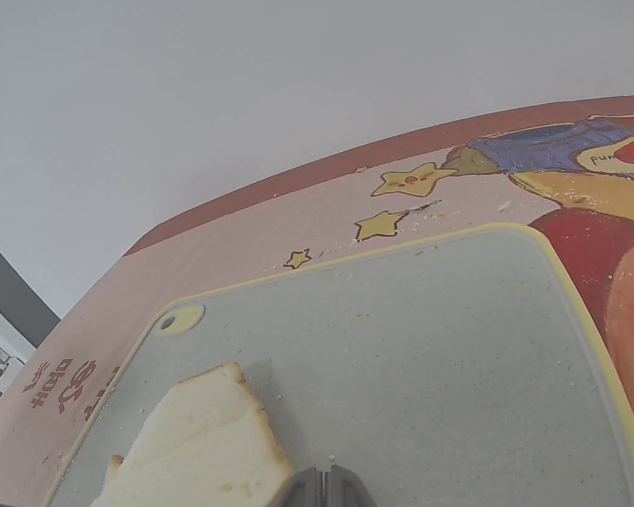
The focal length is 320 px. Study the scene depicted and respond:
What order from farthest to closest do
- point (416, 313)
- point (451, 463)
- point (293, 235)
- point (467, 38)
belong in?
1. point (467, 38)
2. point (293, 235)
3. point (416, 313)
4. point (451, 463)

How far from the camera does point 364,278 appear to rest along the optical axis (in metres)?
0.17

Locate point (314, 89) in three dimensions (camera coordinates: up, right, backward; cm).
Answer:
(20.4, -0.4, -38.3)

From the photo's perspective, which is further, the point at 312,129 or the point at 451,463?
the point at 312,129

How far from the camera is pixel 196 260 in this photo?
311mm

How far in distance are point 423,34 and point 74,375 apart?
0.49 metres

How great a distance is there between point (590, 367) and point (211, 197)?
531 millimetres

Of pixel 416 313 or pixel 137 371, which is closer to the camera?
pixel 416 313

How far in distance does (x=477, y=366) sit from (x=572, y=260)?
72 millimetres

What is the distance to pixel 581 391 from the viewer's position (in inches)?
2.80

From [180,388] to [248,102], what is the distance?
0.40 m

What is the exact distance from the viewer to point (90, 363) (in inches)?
9.26

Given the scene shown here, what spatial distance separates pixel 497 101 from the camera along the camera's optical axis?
0.32 m

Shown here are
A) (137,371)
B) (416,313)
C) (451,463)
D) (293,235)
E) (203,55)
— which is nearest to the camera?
(451,463)

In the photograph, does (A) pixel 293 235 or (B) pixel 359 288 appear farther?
(A) pixel 293 235

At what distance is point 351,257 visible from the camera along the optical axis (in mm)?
187

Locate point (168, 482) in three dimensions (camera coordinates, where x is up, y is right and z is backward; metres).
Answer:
(-0.068, -0.047, -0.076)

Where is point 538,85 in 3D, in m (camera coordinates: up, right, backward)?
(0.198, 0.241, -0.298)

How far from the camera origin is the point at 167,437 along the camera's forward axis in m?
0.09

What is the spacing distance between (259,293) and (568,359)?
16.5 cm

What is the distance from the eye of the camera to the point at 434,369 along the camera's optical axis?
0.335ft

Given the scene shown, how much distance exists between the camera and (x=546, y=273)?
11.5cm

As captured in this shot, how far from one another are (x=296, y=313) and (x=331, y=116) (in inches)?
12.31
